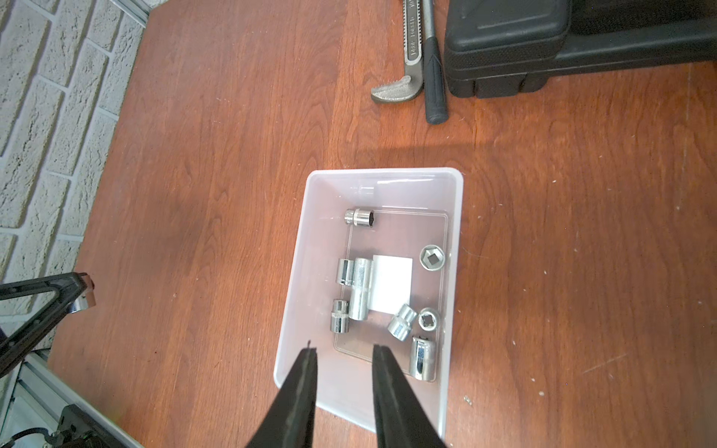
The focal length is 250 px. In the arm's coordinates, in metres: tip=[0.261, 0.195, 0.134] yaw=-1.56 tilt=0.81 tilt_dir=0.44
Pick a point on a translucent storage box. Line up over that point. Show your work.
Translucent storage box: pixel (303, 252)
Going straight down, the gripper lands at: (405, 327)
Offset right in the image ~ -0.064 m
Offset up in the image ~ 0.051 m
Image right, in the arm's axes = (cos(yaw), sin(yaw)) = (cos(-1.56), sin(-1.56)) = (0.011, -1.000)
Image up, in the arm's axes = (-sin(yaw), cos(yaw)) = (1.000, 0.011)
Move = offset right * image right + offset up * image up = -0.064 * (0.011, -1.000) + 0.051 * (1.000, 0.011) = (0.050, 0.065) m
New position = tip + move = (0.261, 0.195) + (0.050, 0.065) = (0.311, 0.260) m
Length of the move = sqrt(0.050**2 + 0.065**2) = 0.082 m
Lined up before the move (within 0.02 m)? 0.082 >= 0.02, so no
